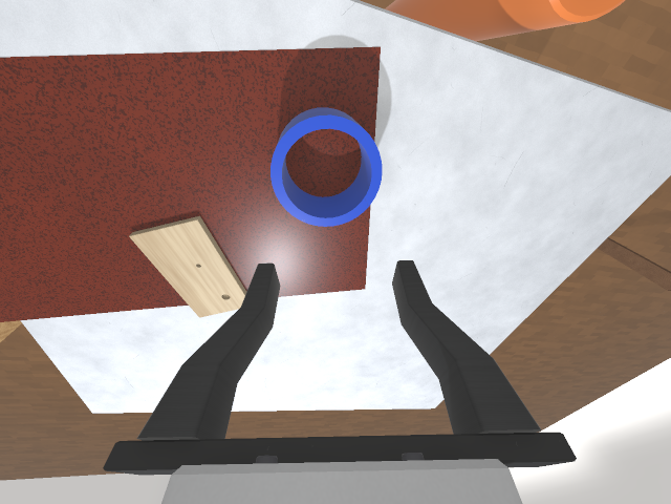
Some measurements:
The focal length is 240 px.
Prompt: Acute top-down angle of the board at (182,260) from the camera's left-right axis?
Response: 78 deg

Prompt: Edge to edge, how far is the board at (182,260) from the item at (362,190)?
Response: 10.0 cm

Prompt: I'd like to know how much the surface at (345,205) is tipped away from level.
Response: 90 deg

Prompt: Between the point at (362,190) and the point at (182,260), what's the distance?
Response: 22.4 cm

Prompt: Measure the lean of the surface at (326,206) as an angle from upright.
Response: 0 deg

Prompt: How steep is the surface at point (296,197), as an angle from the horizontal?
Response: 89 deg

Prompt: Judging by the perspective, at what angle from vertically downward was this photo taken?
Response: 37 deg

